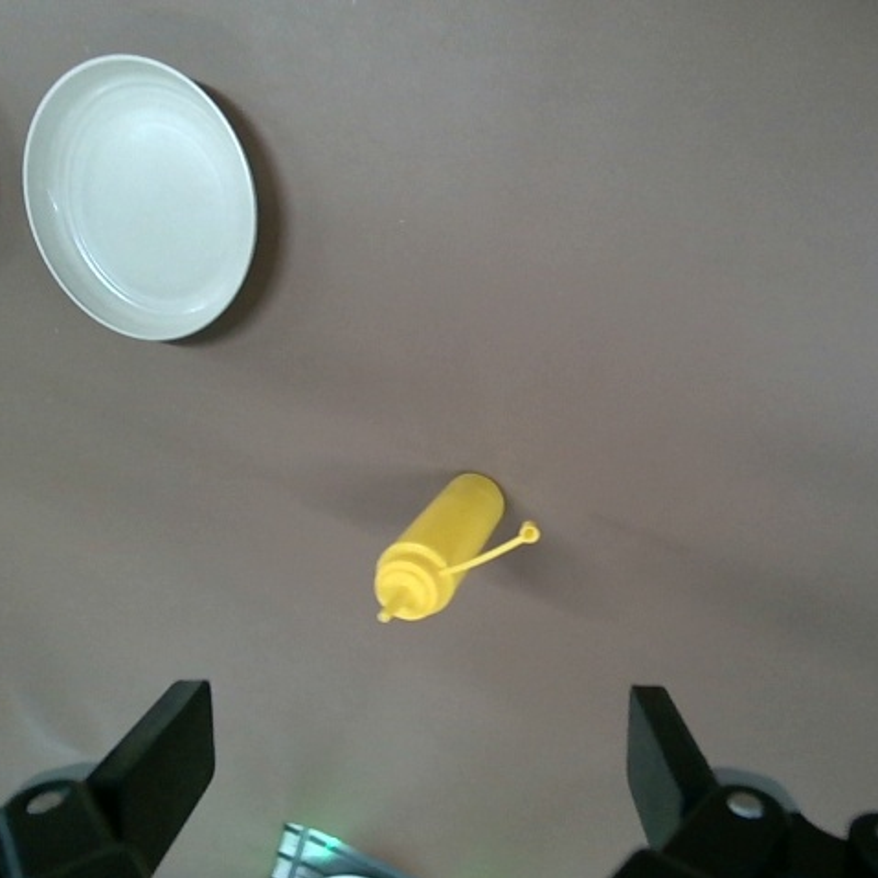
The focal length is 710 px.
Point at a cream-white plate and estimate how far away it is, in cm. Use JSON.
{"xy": [142, 206], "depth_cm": 54.0}
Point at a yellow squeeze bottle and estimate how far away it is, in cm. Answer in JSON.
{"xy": [423, 568], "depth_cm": 40.4}
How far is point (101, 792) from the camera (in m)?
0.11
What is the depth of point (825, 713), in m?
0.52
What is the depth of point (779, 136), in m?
0.42
